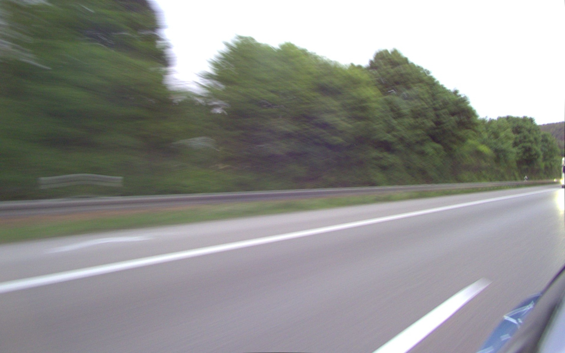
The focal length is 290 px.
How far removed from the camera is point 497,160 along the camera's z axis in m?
45.5

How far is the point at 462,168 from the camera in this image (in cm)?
3475

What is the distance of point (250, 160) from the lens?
15620 mm

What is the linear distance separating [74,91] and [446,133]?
104 feet

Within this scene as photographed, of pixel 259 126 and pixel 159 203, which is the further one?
pixel 259 126

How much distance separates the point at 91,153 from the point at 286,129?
31.1 feet

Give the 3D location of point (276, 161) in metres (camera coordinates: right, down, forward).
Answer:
(-0.14, -0.62, 16.63)

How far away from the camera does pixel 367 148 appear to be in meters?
23.0

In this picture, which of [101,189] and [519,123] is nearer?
[101,189]

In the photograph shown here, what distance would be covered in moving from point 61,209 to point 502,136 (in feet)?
181

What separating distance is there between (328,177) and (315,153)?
1.75 m

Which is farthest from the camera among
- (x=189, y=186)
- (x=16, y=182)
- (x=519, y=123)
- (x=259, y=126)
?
(x=519, y=123)

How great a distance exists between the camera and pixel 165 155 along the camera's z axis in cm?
1431

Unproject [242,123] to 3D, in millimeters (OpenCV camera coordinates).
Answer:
(-1876, -2421, 14939)

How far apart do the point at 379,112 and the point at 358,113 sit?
10.5 feet

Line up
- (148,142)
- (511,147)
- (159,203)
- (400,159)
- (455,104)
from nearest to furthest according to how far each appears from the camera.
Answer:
(159,203), (148,142), (400,159), (455,104), (511,147)

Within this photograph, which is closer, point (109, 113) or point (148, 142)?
point (109, 113)

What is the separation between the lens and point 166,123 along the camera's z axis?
13782 millimetres

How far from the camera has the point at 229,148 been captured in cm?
1583

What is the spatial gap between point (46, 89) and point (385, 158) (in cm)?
2200

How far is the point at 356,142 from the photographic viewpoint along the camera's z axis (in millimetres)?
22922

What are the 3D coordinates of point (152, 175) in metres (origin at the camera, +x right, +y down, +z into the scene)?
(-5.24, 0.09, 12.16)

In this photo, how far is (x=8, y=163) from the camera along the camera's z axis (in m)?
9.24
